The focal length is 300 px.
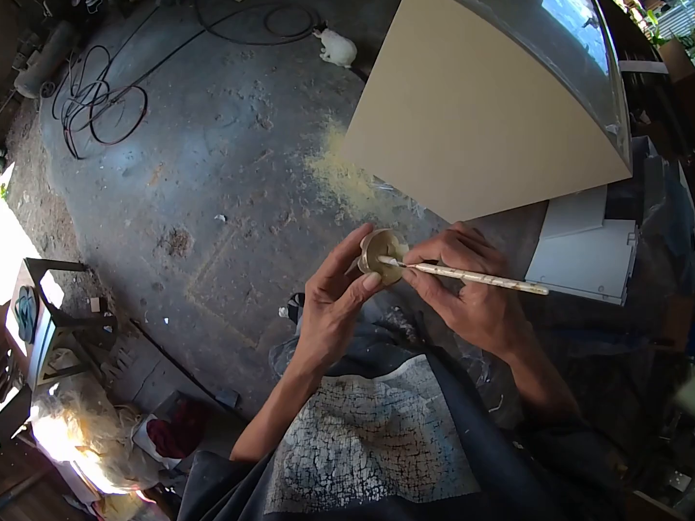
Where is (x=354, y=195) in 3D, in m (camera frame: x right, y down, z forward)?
(0.034, -0.313, 1.421)

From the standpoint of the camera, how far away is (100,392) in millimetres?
1115

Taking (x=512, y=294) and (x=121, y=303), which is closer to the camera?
(x=512, y=294)

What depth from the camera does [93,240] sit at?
1.183m

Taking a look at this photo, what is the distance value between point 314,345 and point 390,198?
1232 millimetres

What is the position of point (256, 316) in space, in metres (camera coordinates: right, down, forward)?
(-0.416, 0.260, 1.301)

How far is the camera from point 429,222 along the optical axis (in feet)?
4.746

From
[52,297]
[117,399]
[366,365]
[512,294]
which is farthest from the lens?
[52,297]

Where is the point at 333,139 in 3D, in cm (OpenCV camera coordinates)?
(-6.2, -60.9, 140.9)

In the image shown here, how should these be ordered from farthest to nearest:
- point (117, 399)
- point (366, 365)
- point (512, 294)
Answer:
point (117, 399), point (366, 365), point (512, 294)

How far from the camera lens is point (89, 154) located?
116.8 cm

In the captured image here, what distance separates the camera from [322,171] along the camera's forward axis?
1394 millimetres

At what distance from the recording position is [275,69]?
1.386m

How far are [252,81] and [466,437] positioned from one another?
1.747m

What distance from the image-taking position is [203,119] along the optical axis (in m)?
1.293

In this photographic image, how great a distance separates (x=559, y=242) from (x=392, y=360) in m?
1.543

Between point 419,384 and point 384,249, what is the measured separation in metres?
0.175

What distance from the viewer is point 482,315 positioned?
22.4cm

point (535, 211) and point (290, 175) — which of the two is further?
point (535, 211)

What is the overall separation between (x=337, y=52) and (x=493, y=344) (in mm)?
1673

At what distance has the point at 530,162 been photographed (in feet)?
5.793

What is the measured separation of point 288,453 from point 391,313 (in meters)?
0.374
